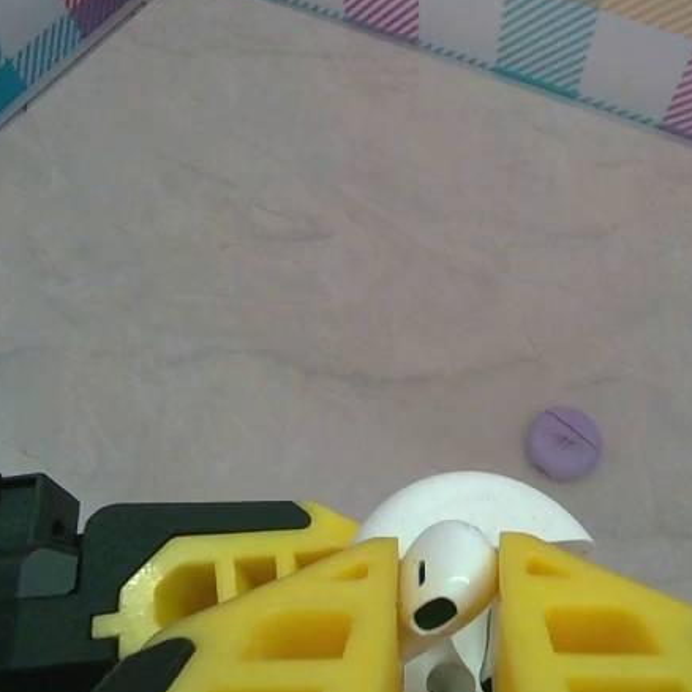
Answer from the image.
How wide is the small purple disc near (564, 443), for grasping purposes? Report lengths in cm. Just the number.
4.9

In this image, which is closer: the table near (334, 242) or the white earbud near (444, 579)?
white earbud

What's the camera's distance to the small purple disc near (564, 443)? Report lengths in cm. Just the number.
41.3

